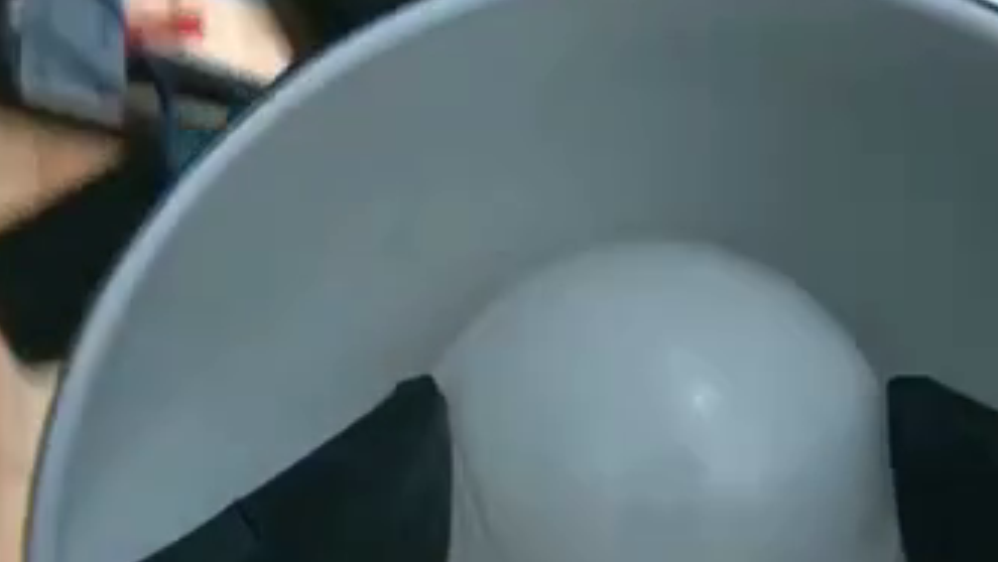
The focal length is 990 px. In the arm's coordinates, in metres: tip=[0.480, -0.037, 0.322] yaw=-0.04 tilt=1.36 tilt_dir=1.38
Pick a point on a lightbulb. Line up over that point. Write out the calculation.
Lightbulb: at (672, 445)
Going straight down, the gripper lands at: (704, 431)
Gap right in the image ~ -0.004 m
Gap up in the image ~ -0.003 m
Image right, in the arm's axes = (cos(yaw), sin(yaw)) = (cos(-0.04), sin(-0.04)) = (0.999, -0.040)
Image up, in the arm's axes = (-sin(yaw), cos(yaw)) = (0.040, 0.999)
Move = gap right * image right + gap up * image up = -0.004 * (0.999, -0.040) + (-0.003) * (0.040, 0.999) = (-0.004, -0.003) m
Goal = tip + move = (0.480, -0.037) + (-0.004, -0.003) = (0.476, -0.040) m
Length of the move = sqrt((-0.004)**2 + (-0.003)**2) = 0.005 m
Lined up before the move (within 0.02 m)? 0.005 < 0.02, so yes
